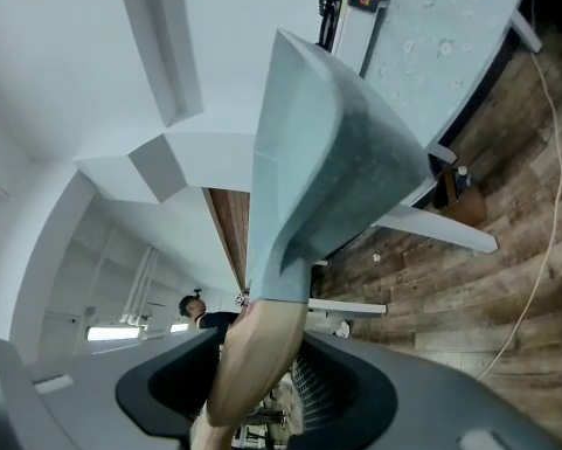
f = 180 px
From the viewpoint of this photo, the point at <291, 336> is 8 cm away.
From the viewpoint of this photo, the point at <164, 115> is 65 cm away.
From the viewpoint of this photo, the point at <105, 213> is 156 cm away.
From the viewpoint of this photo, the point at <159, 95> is 57 cm away.
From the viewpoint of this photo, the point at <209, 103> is 74 cm away.
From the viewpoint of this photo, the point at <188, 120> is 73 cm away.
